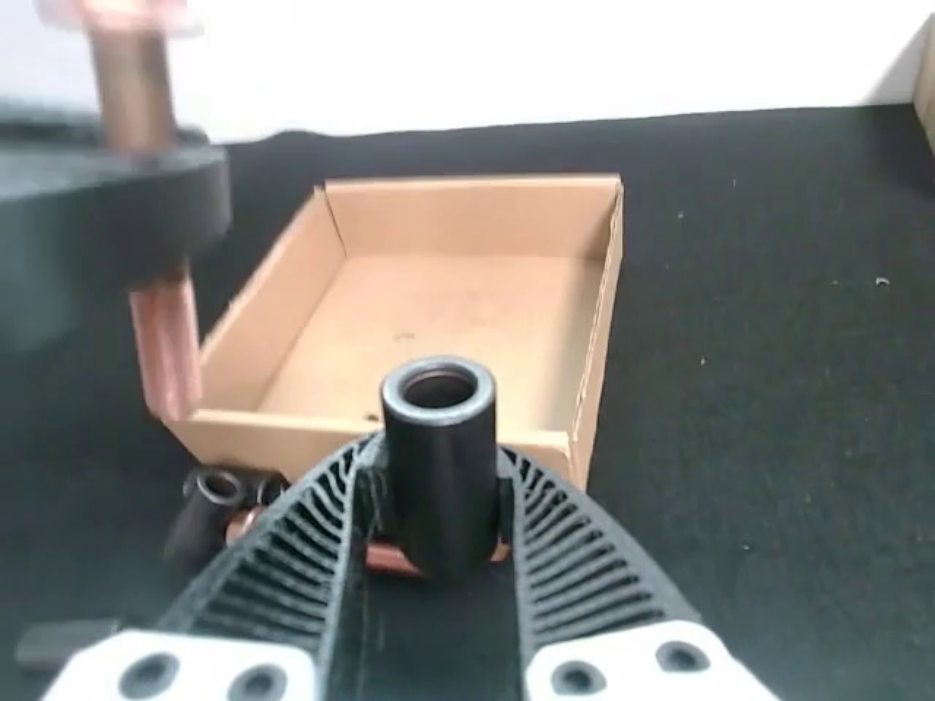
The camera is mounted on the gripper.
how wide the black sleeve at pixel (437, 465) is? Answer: Something like 0.7 inches.
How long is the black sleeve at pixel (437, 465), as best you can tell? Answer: Somewhere around 1.7 inches.
